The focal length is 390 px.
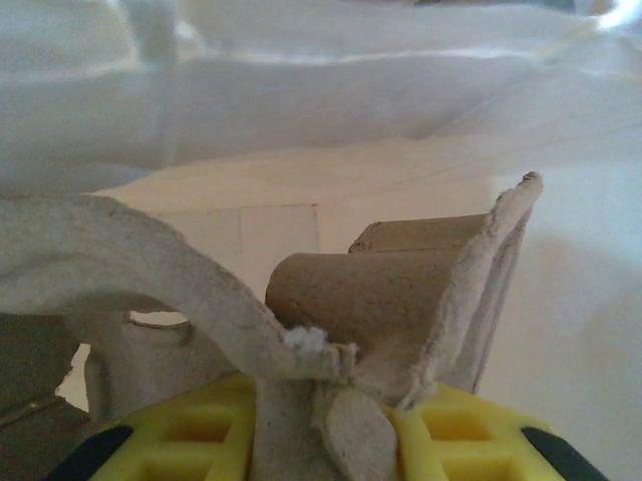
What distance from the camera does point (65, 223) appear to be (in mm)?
58

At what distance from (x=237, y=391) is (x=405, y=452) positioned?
34 mm

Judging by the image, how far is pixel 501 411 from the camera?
0.225 ft

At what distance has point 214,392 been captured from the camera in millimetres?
75

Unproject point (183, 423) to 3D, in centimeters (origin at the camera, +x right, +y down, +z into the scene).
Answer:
(-2.5, 3.3, 6.9)

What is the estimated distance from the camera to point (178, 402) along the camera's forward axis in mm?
72

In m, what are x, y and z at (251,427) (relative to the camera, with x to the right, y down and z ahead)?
(-0.012, 0.031, 0.064)

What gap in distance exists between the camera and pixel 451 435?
0.07 m

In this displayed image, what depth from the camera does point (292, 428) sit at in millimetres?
57

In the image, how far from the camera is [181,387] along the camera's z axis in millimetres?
94

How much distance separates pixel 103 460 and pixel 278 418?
0.03m

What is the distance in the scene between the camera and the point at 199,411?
0.231ft

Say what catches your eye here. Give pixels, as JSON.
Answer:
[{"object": "grey pulp carrier", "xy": [381, 291]}]

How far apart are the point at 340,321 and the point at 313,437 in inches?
0.82
